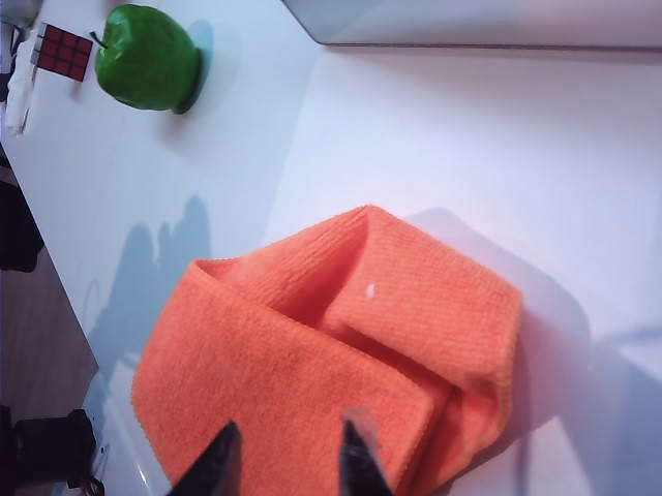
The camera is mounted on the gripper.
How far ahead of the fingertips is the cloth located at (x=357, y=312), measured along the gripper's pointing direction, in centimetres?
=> 7.1
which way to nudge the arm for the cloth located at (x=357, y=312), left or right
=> right
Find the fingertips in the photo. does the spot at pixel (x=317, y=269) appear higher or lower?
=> higher
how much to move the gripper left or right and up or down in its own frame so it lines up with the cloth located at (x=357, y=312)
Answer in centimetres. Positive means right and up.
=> [1.5, -2.8]
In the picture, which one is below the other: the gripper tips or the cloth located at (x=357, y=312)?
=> the gripper tips
